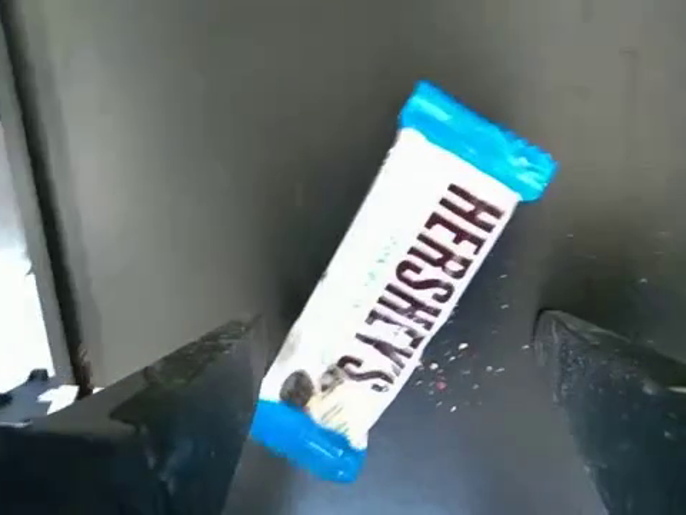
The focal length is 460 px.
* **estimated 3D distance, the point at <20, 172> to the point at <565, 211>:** 5.4 in
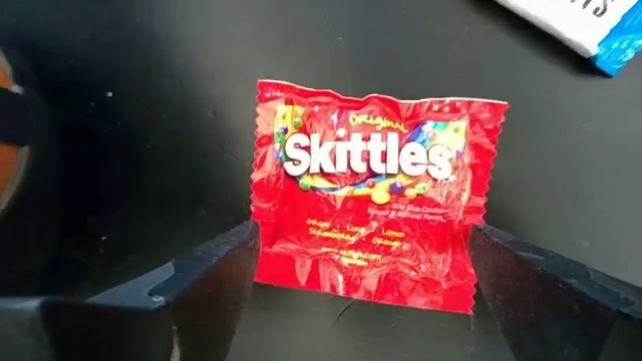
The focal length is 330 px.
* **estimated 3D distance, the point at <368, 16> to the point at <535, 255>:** 3.6 in
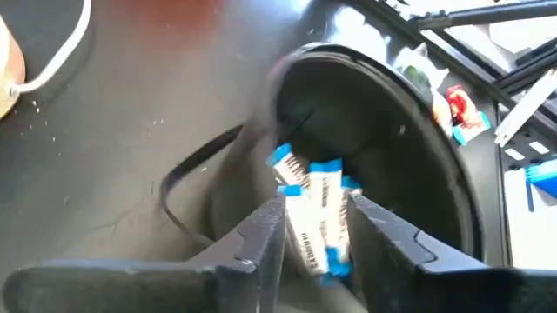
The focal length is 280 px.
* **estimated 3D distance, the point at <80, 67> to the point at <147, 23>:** 3.2 in
